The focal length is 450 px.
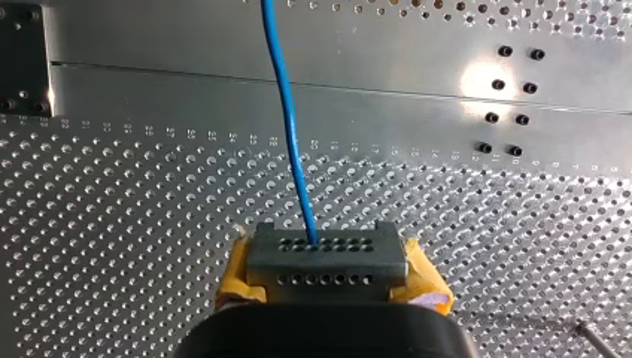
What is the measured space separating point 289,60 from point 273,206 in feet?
0.475

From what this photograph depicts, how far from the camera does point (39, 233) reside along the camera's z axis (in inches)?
18.35

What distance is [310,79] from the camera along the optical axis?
421mm

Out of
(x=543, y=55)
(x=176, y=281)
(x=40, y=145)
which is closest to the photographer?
(x=543, y=55)

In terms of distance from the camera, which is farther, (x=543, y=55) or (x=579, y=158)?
(x=579, y=158)

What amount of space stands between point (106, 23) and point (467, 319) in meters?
0.472

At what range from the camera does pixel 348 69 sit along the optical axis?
418 mm

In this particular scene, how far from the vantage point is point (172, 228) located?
46.6 centimetres

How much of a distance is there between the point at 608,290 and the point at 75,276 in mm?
579

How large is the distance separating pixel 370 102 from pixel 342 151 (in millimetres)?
55

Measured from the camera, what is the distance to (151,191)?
0.455 metres

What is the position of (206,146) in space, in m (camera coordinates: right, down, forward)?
(-0.109, -0.044, 0.440)

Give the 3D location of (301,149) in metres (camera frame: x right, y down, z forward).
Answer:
(-0.016, -0.041, 0.441)

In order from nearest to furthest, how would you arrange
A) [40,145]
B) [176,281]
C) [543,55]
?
[543,55]
[40,145]
[176,281]

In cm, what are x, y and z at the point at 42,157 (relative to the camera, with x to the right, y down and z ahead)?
(-27.0, -3.4, 44.2)

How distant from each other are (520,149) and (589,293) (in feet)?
0.622

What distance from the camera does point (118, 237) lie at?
18.44 inches

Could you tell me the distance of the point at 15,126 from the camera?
43.2cm

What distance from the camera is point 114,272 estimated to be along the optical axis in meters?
0.480

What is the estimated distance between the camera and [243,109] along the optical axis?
0.429 meters

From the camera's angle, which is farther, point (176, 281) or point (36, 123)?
point (176, 281)

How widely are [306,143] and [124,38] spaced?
0.191m

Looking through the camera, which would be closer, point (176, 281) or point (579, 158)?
point (579, 158)
